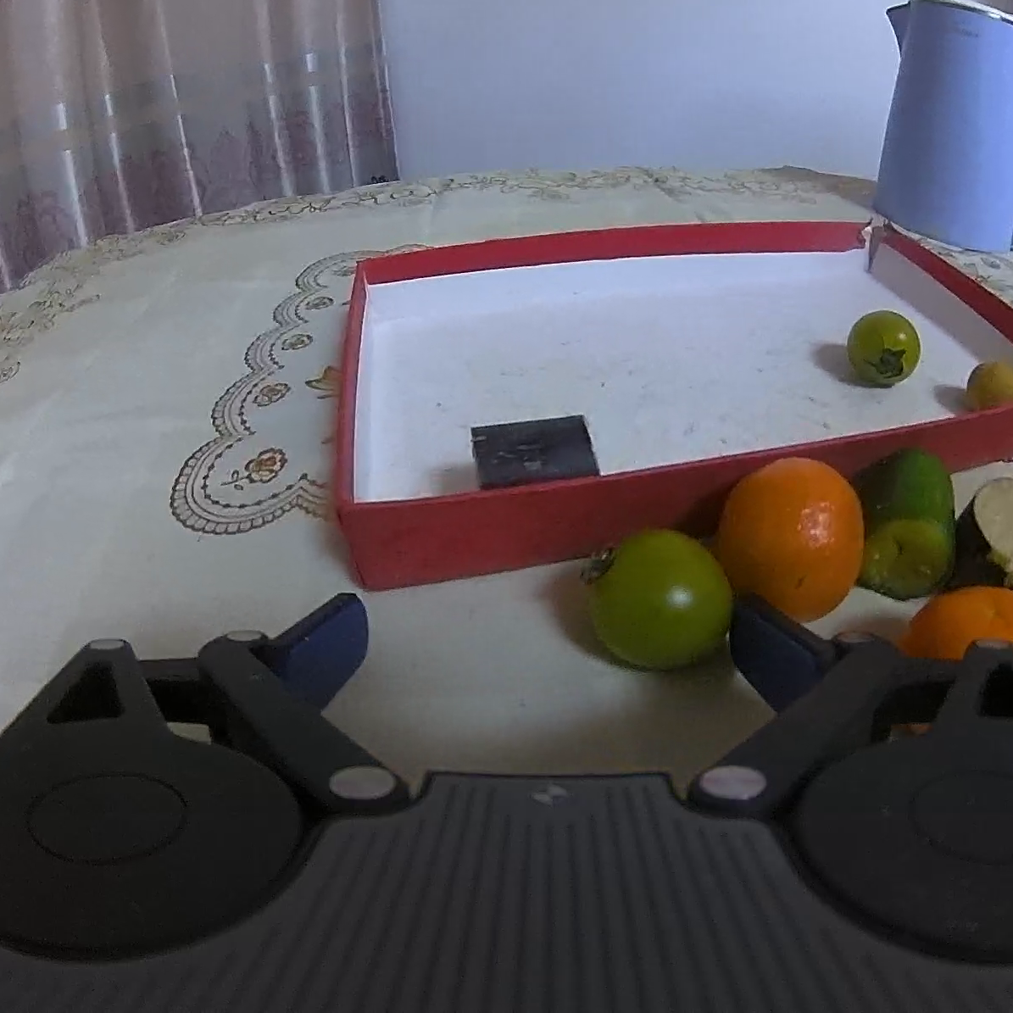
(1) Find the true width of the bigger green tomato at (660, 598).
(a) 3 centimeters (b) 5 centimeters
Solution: (a)
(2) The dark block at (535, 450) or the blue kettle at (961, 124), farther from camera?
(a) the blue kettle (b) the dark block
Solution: (a)
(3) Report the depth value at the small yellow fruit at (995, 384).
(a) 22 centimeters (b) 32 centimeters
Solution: (a)
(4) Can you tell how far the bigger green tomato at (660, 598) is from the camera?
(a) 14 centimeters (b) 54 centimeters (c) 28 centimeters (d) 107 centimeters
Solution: (a)
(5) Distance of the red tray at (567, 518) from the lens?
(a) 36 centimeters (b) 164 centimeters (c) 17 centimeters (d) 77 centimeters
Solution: (c)
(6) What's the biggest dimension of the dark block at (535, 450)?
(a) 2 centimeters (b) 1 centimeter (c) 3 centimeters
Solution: (c)
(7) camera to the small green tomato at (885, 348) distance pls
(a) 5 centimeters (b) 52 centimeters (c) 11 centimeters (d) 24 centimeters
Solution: (d)
